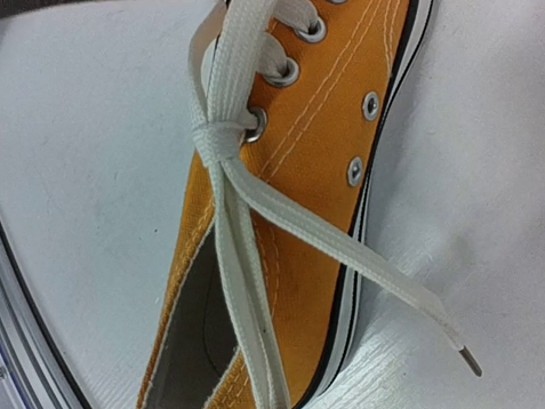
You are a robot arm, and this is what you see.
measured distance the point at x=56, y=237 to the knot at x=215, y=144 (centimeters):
21.3
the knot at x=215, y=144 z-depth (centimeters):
9.1
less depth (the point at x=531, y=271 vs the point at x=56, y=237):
point at x=531, y=271
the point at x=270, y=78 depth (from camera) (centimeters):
10.1
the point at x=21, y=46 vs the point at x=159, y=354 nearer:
point at x=159, y=354
